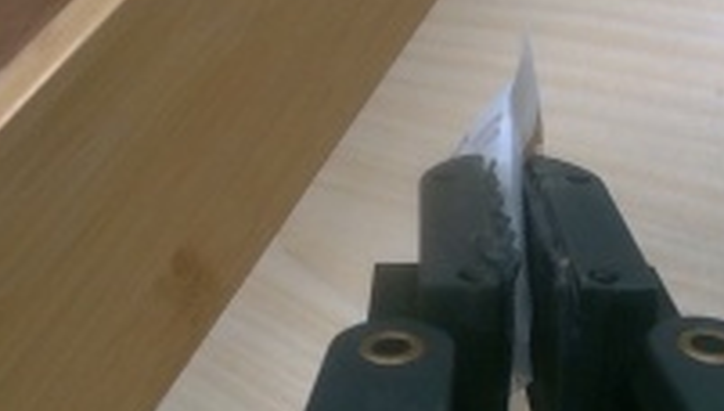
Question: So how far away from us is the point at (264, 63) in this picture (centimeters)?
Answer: That's 18.3 centimeters.

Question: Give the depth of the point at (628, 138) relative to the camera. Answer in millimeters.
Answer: Approximately 183 millimeters.

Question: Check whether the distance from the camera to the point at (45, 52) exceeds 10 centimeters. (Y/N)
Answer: Y

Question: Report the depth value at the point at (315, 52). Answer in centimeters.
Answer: About 19.6 centimeters.

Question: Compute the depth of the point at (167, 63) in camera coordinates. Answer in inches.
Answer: It's roughly 6.3 inches from the lens.

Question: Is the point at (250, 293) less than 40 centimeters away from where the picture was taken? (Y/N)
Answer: Y

